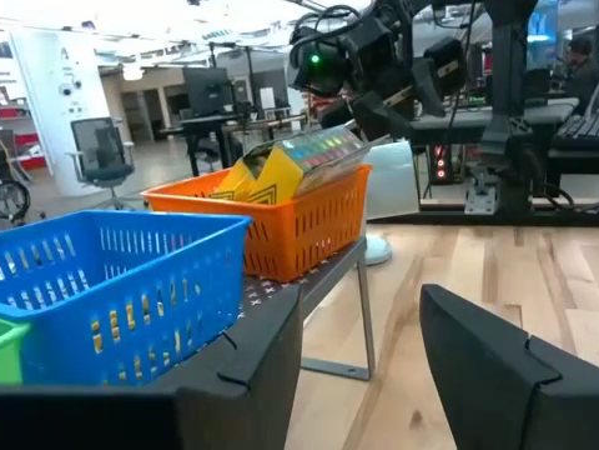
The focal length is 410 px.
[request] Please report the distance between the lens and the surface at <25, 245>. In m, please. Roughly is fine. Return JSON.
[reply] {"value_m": 0.25}
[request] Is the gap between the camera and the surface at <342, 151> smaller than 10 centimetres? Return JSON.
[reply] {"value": false}
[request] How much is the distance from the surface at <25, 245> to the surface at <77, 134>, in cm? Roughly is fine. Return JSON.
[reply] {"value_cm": 505}
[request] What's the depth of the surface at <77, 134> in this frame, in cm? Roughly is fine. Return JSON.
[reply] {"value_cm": 464}
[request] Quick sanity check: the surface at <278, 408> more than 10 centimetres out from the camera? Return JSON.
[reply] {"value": false}
